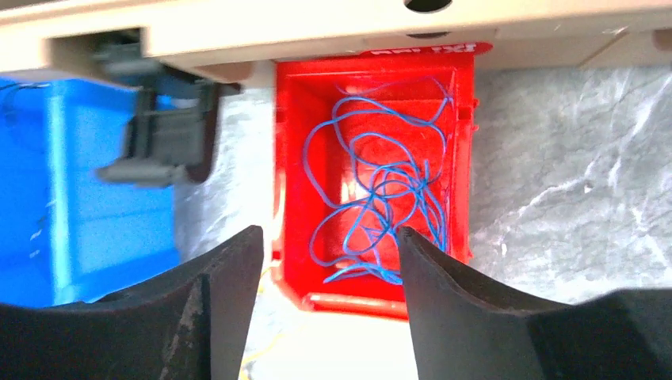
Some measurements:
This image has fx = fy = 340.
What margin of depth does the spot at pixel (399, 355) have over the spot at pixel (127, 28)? 15.2 cm.
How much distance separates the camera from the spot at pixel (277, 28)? 11.6 cm.
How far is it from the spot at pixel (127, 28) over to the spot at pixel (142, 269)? 21.9 cm.
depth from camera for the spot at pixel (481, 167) 26.3 cm.
